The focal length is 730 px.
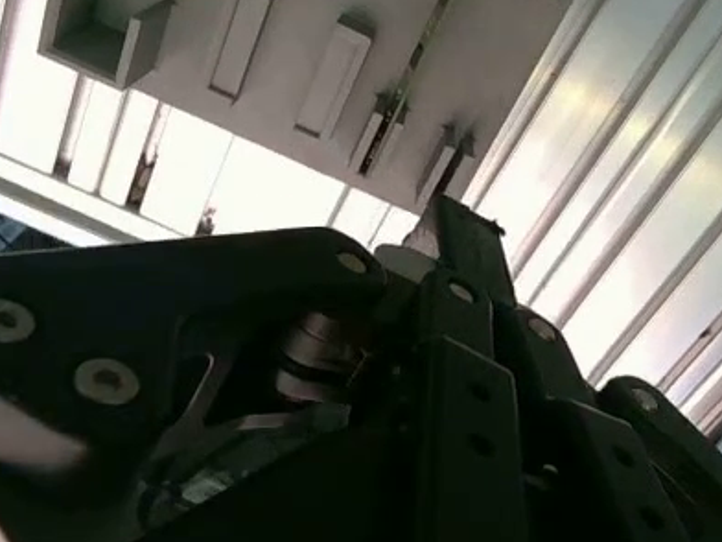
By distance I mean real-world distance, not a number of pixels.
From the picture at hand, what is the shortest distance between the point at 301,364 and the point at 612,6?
0.899ft

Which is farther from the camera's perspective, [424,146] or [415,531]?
[424,146]

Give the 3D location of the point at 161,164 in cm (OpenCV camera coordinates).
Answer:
(-10.3, -5.5, 38.5)

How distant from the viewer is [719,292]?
0.386m

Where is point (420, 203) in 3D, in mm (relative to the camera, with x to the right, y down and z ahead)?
(29, -32, 345)

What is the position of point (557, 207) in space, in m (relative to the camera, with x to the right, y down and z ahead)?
(0.102, -0.033, 0.372)

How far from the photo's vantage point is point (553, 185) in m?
0.366

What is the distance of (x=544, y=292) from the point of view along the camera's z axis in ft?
1.311

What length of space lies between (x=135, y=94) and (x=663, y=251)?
11.11 inches

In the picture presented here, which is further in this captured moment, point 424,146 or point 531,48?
point 424,146

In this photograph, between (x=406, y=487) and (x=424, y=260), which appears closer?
(x=406, y=487)

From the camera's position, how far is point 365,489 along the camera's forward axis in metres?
0.081

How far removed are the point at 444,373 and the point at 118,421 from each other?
0.131 ft

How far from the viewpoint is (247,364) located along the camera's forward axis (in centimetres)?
10.9

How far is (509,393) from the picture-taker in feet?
0.320

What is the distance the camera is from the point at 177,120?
0.372 m

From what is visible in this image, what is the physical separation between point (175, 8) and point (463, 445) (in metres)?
0.303

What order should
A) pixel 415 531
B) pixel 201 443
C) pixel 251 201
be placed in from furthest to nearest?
pixel 251 201 > pixel 201 443 > pixel 415 531

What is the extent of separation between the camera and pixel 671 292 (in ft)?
1.280

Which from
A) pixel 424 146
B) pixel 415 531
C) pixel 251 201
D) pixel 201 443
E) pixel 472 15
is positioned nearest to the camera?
pixel 415 531

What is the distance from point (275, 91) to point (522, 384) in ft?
0.860

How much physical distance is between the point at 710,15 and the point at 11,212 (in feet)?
1.204

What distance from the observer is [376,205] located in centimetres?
38.4
